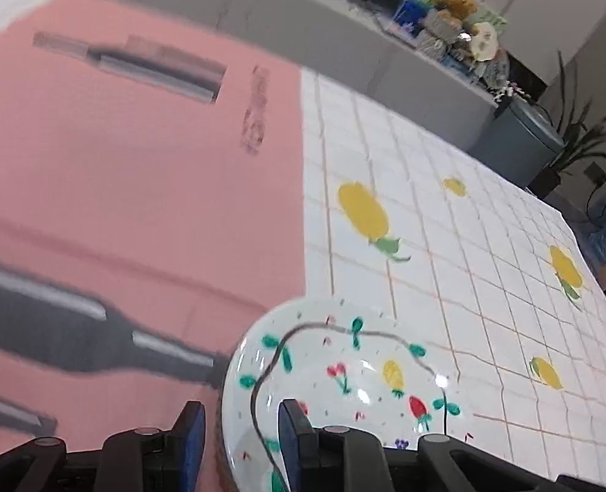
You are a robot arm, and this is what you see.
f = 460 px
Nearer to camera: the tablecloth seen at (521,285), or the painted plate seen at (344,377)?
the painted plate

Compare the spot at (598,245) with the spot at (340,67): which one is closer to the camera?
the spot at (340,67)

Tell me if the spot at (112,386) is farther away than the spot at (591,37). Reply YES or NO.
NO

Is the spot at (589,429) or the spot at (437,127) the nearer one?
the spot at (589,429)

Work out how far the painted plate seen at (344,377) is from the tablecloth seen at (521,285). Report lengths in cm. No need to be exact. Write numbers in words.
thirty centimetres

